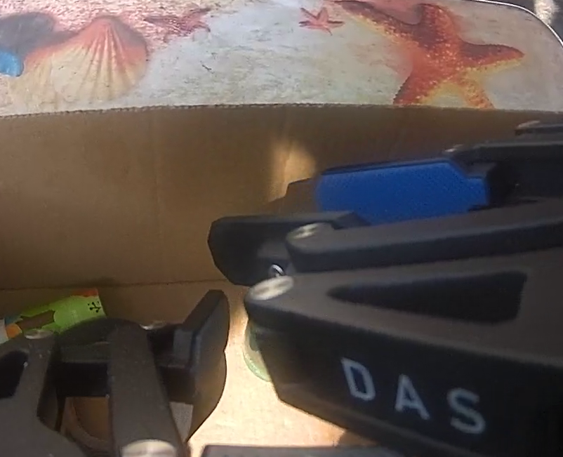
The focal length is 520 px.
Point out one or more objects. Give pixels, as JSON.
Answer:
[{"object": "bottle", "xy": [257, 351]}]

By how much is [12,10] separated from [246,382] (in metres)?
0.310

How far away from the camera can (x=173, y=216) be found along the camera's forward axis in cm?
19.5

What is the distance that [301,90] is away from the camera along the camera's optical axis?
1.056ft

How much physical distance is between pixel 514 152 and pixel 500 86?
0.270 meters

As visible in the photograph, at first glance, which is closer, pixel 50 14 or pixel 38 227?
pixel 38 227

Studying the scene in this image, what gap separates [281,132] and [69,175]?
2.85 inches

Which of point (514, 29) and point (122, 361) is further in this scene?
point (514, 29)

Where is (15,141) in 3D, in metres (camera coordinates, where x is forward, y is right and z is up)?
(0.147, -0.084, 0.025)

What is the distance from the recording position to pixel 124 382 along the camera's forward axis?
3.22 inches

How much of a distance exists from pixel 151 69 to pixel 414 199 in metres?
0.228

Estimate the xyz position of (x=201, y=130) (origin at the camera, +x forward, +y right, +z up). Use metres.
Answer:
(0.159, -0.025, 0.030)

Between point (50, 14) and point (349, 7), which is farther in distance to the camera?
point (349, 7)

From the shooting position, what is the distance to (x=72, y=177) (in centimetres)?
16.6

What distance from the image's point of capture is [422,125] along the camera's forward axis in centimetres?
17.2

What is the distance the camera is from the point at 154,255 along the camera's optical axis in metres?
0.217

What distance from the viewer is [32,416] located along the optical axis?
0.068 meters

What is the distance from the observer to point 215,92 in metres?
0.310
